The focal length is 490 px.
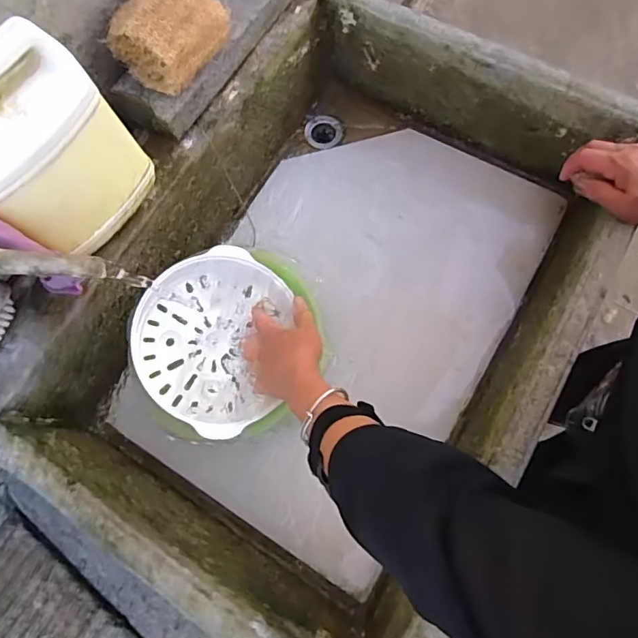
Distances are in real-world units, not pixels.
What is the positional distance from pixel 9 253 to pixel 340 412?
12.15 inches

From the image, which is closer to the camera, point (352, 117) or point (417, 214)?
point (417, 214)

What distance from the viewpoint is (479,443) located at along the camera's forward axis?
1.774ft

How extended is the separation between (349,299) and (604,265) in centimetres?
31.3

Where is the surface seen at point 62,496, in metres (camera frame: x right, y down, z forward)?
(-0.249, 0.170, 0.494)

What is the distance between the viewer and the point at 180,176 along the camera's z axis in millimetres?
580

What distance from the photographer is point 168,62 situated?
492mm

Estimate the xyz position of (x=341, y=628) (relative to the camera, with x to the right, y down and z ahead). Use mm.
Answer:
(24, 323, 542)

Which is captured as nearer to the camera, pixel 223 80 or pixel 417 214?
pixel 223 80

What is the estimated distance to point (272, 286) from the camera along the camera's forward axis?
24.90 inches

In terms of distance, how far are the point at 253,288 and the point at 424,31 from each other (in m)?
0.401

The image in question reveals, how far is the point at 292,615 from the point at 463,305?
1.401 ft

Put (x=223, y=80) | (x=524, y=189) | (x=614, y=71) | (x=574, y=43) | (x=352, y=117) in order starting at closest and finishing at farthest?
1. (x=223, y=80)
2. (x=524, y=189)
3. (x=352, y=117)
4. (x=614, y=71)
5. (x=574, y=43)

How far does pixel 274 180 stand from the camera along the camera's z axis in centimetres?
75.0

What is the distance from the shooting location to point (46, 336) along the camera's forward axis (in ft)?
1.752

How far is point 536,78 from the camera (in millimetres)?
579

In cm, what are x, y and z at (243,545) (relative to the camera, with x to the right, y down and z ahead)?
(-8.8, 26.2, 59.5)

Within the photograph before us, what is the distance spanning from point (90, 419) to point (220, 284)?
0.236 m

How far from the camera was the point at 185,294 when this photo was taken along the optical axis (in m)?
0.635

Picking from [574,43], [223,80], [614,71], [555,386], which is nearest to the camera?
[555,386]

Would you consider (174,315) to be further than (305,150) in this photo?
No

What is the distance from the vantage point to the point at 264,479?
0.665 m

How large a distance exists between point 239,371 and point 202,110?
32.4 centimetres
